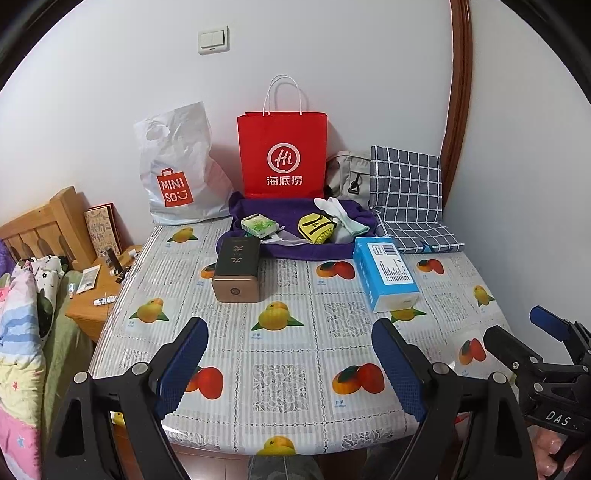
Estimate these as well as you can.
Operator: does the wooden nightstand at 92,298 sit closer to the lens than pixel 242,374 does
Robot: no
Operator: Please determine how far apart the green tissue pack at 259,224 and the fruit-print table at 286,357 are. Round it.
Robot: 31 cm
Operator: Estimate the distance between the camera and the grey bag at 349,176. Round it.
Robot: 65 cm
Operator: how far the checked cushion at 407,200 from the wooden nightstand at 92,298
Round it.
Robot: 108 cm
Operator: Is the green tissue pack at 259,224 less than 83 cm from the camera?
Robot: yes
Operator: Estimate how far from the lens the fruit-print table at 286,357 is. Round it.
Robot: 33 cm
